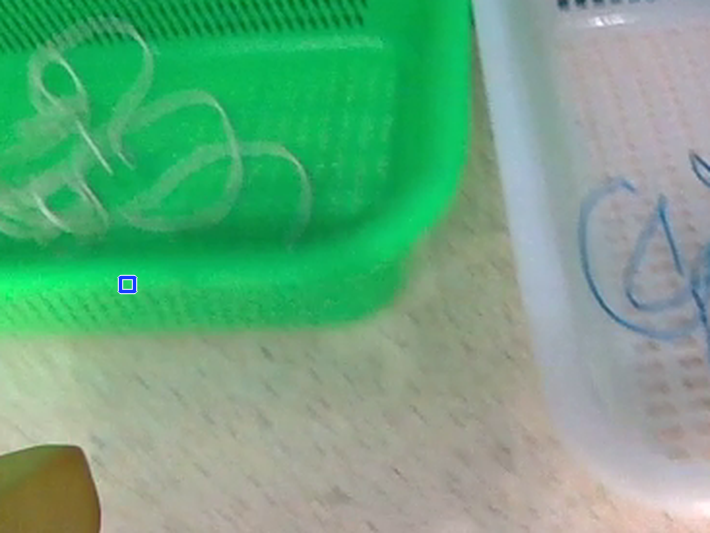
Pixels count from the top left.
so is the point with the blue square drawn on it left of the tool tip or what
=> yep
